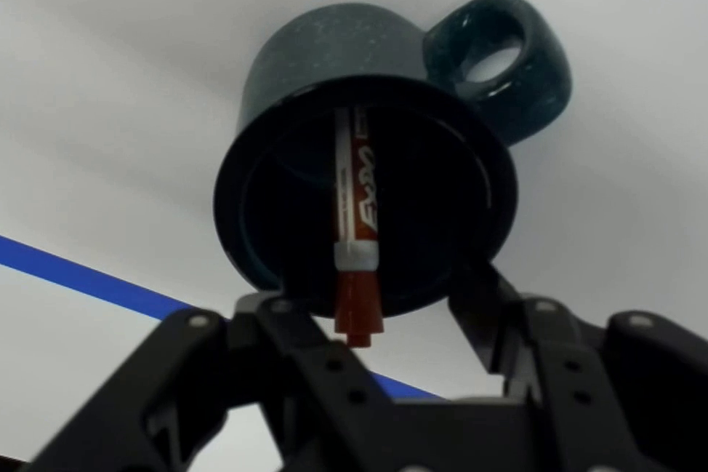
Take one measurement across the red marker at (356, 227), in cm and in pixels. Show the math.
Actual size ≈ 1.5 cm
Edge pixels: (337, 228), (377, 226)
Size in the image = sqrt((377 - 337)^2 + (228 - 226)^2) = 40 px
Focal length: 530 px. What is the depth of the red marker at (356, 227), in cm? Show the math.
Depth = focal length * actual size / size in the image = 530 * 1.5 / 40 = 19.9 cm
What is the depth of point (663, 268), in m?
0.318
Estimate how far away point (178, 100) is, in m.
0.256
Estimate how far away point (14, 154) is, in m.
0.275
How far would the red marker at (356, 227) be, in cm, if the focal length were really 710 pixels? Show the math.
Depth = focal length * actual size / size in the image = 710 * 1.5 / 40 = 26.6 cm
